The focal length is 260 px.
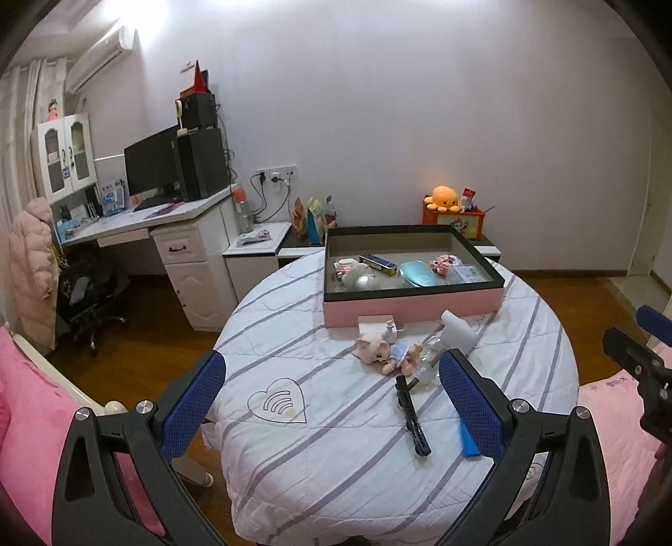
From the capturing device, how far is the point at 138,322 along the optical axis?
149.0 cm

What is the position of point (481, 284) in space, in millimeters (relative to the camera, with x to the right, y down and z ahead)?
(223, 12, 334)

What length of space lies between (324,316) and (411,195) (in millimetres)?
1278

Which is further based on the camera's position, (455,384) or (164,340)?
(164,340)

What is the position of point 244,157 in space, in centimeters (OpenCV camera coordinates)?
(-50.7, -70.9, 136.8)

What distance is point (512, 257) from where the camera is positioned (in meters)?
1.533

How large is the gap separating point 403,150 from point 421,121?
0.683 feet

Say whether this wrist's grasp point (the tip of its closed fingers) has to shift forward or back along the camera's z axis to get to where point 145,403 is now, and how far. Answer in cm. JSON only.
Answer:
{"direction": "back", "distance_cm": 6.8}

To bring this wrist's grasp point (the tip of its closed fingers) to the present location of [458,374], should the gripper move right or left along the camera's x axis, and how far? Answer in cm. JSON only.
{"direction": "right", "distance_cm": 5.2}

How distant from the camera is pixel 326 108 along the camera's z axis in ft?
3.920

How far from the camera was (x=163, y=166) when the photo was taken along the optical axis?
4.058 ft

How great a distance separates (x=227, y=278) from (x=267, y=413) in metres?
1.202

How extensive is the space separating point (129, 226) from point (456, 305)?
145.5 centimetres

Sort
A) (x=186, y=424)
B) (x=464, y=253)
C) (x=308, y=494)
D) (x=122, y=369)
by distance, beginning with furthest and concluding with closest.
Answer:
(x=122, y=369)
(x=464, y=253)
(x=308, y=494)
(x=186, y=424)

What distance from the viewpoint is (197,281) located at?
1.200m

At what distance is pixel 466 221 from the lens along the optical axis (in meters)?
1.242

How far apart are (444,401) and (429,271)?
225 mm

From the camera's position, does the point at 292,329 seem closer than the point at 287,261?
Yes

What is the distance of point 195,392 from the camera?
0.257ft

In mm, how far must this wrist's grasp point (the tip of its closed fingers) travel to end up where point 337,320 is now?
231

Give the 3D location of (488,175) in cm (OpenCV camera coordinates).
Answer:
(97.2, -61.9, 128.1)

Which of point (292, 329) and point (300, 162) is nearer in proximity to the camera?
point (292, 329)

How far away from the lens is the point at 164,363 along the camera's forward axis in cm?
118.2

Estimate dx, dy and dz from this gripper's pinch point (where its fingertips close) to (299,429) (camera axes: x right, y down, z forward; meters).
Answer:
(-0.031, 0.122, 0.101)

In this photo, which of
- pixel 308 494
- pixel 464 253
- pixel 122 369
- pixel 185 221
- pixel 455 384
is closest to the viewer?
pixel 455 384

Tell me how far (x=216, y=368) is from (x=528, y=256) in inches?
82.56

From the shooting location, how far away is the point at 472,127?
1.145 m
